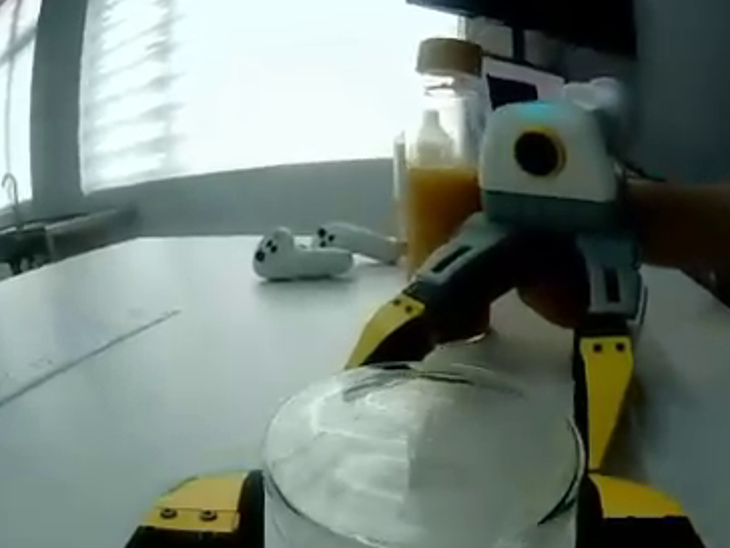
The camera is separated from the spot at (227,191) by 56.2 inches.
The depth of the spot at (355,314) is 15.6 inches.
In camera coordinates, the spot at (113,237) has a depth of 61.6 inches.
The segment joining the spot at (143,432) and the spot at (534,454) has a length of 8.5 inches.
